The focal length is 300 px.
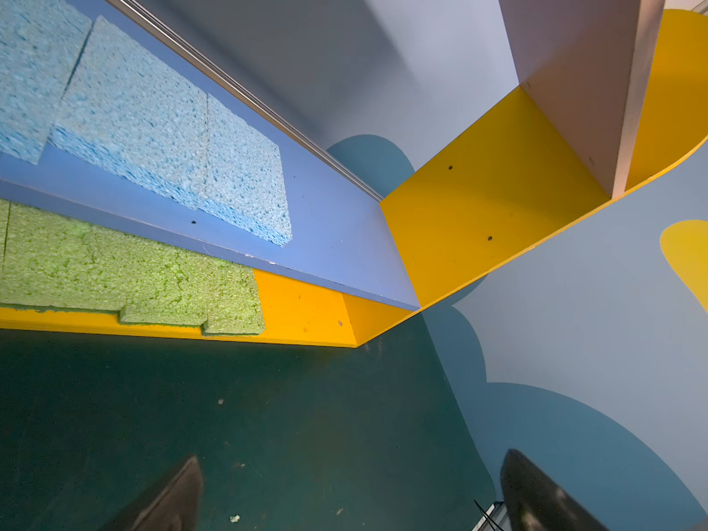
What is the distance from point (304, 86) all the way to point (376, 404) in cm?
51.9

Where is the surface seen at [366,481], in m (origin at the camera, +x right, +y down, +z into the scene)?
(0.016, 0.273, 0.380)

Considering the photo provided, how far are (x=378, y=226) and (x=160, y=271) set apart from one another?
0.296m

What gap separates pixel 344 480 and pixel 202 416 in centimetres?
19.8

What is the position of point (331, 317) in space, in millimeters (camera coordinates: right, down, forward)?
(-38, 82, 482)

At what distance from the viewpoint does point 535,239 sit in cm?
37.6

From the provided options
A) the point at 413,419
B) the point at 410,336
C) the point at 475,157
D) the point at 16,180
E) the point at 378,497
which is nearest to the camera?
the point at 16,180

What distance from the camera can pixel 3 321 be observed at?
20.1 centimetres

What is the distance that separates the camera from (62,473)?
7.38 inches

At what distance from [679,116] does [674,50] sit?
7.1 centimetres

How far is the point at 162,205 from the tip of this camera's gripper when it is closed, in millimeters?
177

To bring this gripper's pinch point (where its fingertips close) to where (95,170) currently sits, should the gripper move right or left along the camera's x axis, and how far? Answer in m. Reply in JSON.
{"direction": "left", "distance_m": 0.138}

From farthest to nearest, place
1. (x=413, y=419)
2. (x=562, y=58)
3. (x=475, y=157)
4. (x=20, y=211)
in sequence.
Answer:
(x=413, y=419)
(x=475, y=157)
(x=562, y=58)
(x=20, y=211)

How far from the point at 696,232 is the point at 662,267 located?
3.11 inches

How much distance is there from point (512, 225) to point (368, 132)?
37.4 cm

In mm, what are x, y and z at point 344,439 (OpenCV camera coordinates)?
(-13, 223, 388)

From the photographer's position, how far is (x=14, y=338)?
20.7cm

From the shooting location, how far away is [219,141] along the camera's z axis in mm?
239

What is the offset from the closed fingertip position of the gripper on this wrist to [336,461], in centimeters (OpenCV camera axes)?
(-2.1, 17.5, 27.2)

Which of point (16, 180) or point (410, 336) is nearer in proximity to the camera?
point (16, 180)

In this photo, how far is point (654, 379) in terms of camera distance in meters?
0.580

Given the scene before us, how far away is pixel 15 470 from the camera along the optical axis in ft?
0.571

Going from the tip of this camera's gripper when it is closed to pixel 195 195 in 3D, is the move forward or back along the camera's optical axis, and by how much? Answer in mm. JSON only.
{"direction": "forward", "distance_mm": 107}

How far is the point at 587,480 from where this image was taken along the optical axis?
0.599 m

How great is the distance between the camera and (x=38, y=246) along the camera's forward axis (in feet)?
0.712

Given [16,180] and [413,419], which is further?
[413,419]

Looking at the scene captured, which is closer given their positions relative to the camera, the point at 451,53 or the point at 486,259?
the point at 486,259
